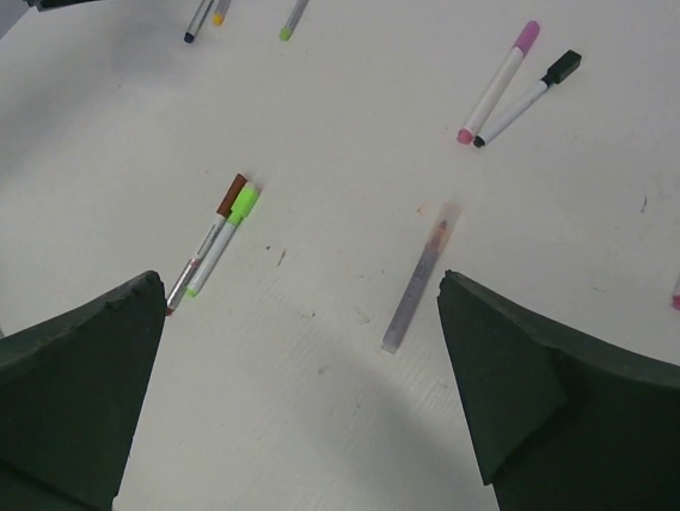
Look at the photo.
* **the white pen seen at 502,77 L/R of the fingertips:** Right.
* **the green cap seen at 245,202 left/right of gripper:** Left.
* **the white pen seen at 502,77 ahead of fingertips along the tool axis:** 25.1 cm.
